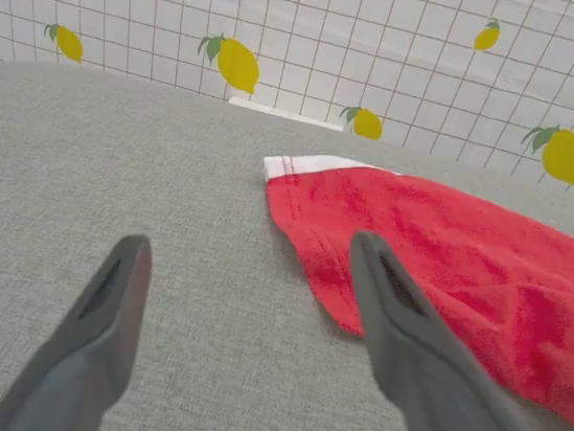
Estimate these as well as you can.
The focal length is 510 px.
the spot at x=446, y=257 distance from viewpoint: 27.5cm
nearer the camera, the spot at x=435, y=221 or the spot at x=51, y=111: the spot at x=435, y=221
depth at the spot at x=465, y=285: 25.8cm
